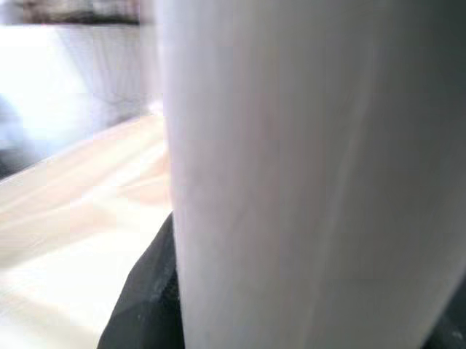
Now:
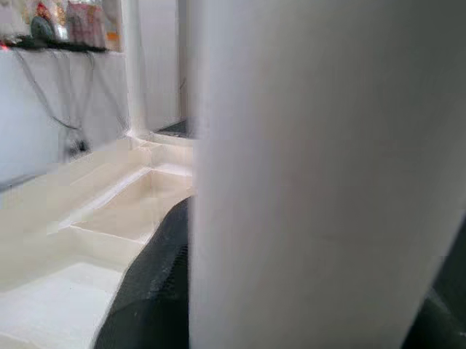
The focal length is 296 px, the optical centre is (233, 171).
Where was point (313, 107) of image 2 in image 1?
out of view
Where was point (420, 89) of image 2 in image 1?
out of view
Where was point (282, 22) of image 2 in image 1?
out of view
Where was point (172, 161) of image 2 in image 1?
hidden
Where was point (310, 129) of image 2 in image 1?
out of view
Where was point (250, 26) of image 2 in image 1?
out of view
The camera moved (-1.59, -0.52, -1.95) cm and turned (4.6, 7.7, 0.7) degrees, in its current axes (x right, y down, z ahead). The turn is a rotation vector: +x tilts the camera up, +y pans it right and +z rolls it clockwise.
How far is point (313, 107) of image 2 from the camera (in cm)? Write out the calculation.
Match in image 1: out of view, so can't triangulate
Estimated depth ≈ 5.0 cm
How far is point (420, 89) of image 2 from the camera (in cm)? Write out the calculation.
Match in image 1: out of view, so can't triangulate
Estimated depth ≈ 4.8 cm
